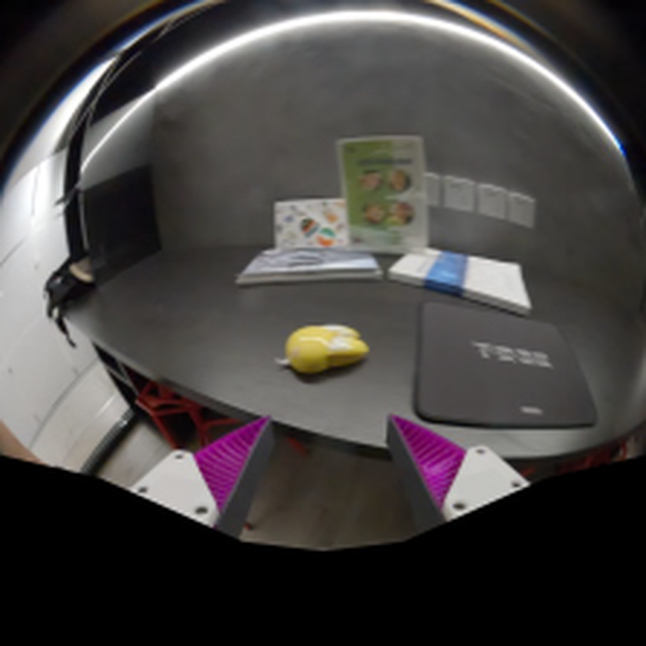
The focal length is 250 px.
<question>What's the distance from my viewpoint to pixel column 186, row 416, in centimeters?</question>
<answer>Around 135.4 cm.</answer>
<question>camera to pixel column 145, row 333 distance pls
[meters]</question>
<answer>Around 0.368 m.</answer>
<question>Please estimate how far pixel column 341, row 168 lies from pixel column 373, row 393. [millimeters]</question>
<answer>Around 558 mm.</answer>
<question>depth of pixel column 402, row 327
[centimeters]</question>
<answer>Around 35.8 cm.</answer>
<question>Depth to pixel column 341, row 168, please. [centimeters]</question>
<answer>Around 55.9 cm.</answer>
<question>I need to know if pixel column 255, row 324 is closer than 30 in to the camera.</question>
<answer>Yes.</answer>
